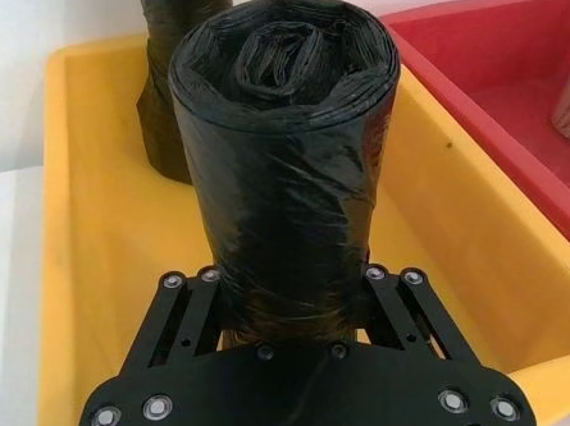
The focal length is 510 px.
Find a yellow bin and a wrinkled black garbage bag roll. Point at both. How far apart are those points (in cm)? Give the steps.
Yellow bin: pixel (543, 320), depth: about 18.7 cm
Wrinkled black garbage bag roll: pixel (287, 164), depth: about 9.3 cm
Gap across the image: about 11.2 cm
Depth gap = 18.7 - 9.3 = 9.4 cm
Distance = sqrt(gap across the image^2 + depth gap^2) = sqrt(11.2^2 + 9.4^2) = 14.6 cm
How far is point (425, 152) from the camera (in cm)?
24.5
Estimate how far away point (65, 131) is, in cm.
22.3
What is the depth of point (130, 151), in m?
0.311
